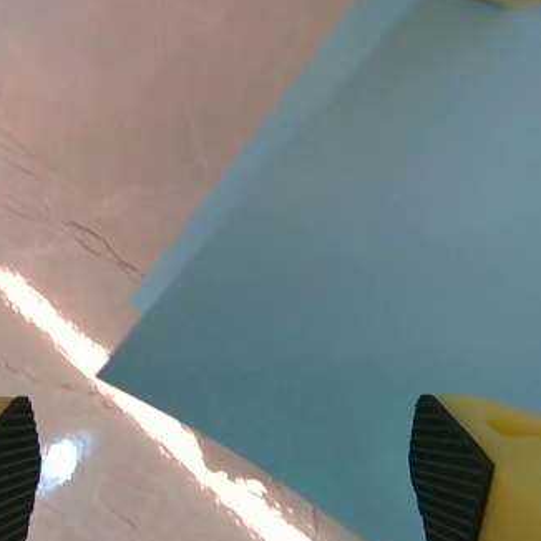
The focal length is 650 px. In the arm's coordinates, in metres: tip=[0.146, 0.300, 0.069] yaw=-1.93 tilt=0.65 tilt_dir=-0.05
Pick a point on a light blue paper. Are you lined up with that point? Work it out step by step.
Light blue paper: pixel (488, 221)
Going straight down, the gripper lands at: (283, 373)
Error right in the image ≈ 0.042 m
Error up in the image ≈ 0.031 m
Image right, in the arm's axes = (cos(yaw), sin(yaw)) = (cos(-1.93), sin(-1.93)) = (-0.352, -0.936)
Image up, in the arm's axes = (-sin(yaw), cos(yaw)) = (0.936, -0.352)
Move = error right × image right + error up × image up = 0.042 × (-0.352, -0.936) + 0.031 × (0.936, -0.352) = (0.014, -0.050) m
New position = tip + move = (0.146, 0.300) + (0.014, -0.050) = (0.160, 0.250) m
Length of the move = √(0.014² + (-0.050)²) = 0.052 m
Lined up (within 0.02 m)? 0.052 ≥ 0.02, so no
